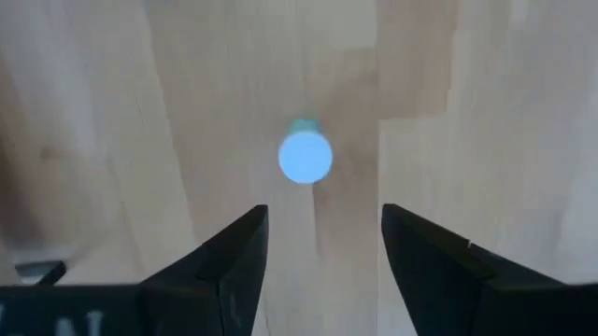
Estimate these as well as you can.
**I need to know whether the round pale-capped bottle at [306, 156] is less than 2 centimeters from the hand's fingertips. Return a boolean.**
False

